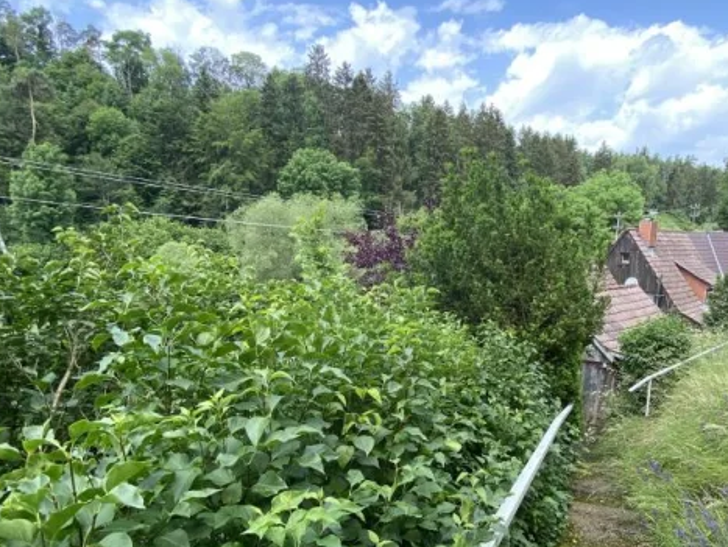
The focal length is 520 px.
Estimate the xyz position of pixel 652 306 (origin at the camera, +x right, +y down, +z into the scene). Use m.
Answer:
(8.03, 0.89, 13.16)

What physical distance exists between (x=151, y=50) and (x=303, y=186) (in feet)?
113

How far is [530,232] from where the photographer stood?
4973mm

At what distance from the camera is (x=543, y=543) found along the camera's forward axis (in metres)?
2.57

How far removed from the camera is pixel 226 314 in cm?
227

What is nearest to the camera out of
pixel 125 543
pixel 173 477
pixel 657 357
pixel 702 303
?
pixel 125 543

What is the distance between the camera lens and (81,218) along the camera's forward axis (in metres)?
36.5

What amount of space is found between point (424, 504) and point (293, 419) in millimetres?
513

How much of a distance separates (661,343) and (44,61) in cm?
6315

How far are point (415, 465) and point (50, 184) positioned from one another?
125 ft

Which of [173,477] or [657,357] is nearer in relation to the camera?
[173,477]

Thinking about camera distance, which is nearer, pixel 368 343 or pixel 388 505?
pixel 388 505

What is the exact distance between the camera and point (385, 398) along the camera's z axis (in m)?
1.71

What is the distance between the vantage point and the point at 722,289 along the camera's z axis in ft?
37.4

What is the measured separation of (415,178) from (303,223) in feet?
128

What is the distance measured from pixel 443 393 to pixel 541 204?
3.81 meters

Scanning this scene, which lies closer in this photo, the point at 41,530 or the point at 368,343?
the point at 41,530

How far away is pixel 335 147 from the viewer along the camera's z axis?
1767 inches

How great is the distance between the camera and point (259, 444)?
1.17m

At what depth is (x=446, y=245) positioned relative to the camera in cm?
524

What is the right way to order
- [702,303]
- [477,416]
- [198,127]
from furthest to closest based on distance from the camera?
[198,127] → [702,303] → [477,416]

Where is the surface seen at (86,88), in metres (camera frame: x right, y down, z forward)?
(-22.38, -14.91, 51.66)

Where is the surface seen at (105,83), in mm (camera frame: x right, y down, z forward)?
(-21523, -15839, 53136)
